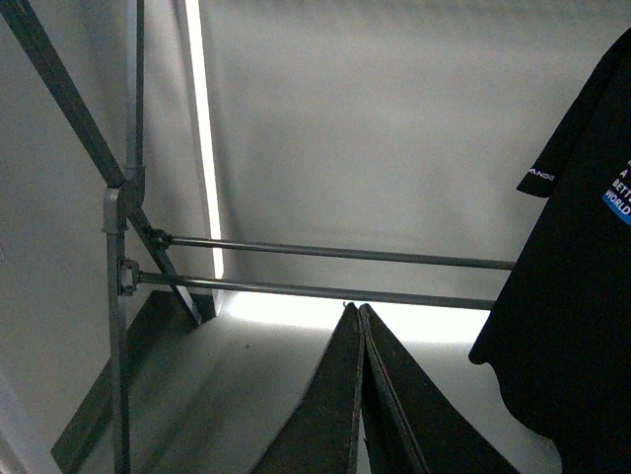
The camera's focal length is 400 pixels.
Between the point at (342, 318) and the point at (305, 436), the one lying at greater depth is the point at (342, 318).
Measured from the camera, the point at (162, 237) is 1110 mm away.
The camera is separated from the point at (391, 342) by 83 mm.
The camera is separated from the point at (560, 139) by 701 mm.
The camera sees the point at (401, 381) at a depth of 72 mm.
